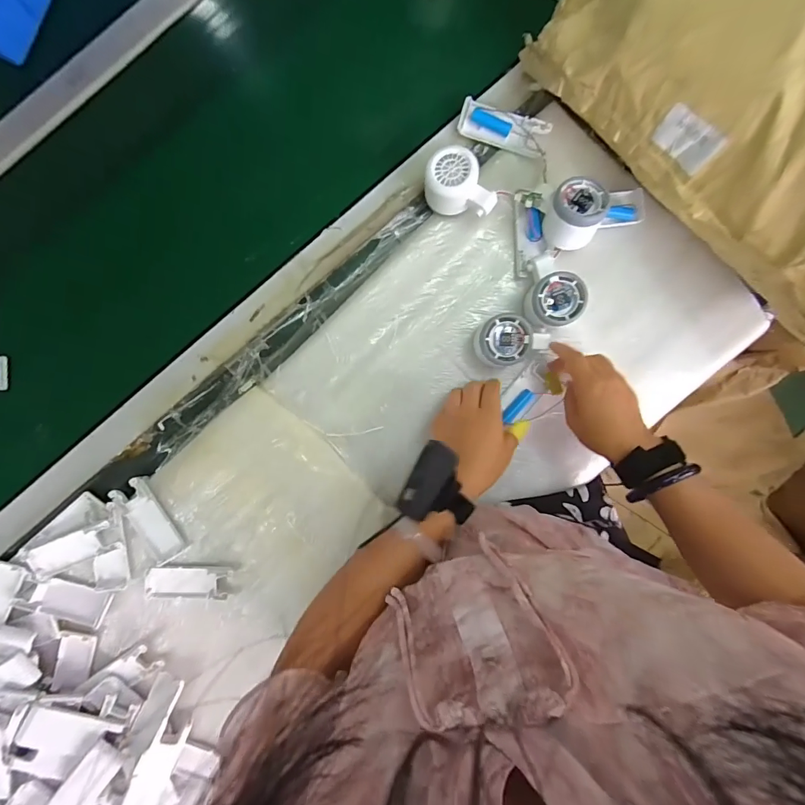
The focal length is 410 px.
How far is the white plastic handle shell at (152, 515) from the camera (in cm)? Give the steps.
Edges: (129, 481), (176, 556)
True size ≈ 10.6 cm
Size in the image = √((176 - 129)² + (556 - 481)²) = 89 px
Depth = focal length × true size / size in the image = 410 × 10.6 / 89 = 48.8 cm
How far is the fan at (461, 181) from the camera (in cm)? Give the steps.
Edges: (424, 195), (497, 195)
True size ≈ 8.3 cm
Size in the image = 497 - 424 = 73 px
Depth = focal length × true size / size in the image = 410 × 8.3 / 73 = 46.6 cm
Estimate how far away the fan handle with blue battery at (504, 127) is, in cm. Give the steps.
Edges: (463, 104), (550, 132)
True size ≈ 10.9 cm
Size in the image = √((550 - 463)² + (132 - 104)²) = 91 px
Depth = focal length × true size / size in the image = 410 × 10.9 / 91 = 49.1 cm
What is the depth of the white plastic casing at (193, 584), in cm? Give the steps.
Edges: (146, 576), (226, 578)
True size ≈ 9.8 cm
Size in the image = √((226 - 146)² + (578 - 576)²) = 80 px
Depth = focal length × true size / size in the image = 410 × 9.8 / 80 = 50.2 cm
